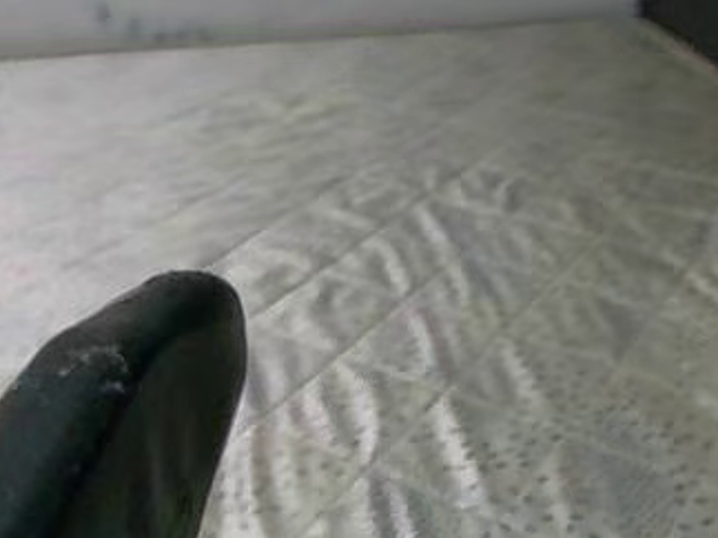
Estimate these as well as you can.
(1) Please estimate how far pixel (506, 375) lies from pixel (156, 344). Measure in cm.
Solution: about 63.2 cm
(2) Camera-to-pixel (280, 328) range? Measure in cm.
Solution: about 76.2 cm
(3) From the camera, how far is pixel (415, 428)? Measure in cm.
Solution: about 65.0 cm
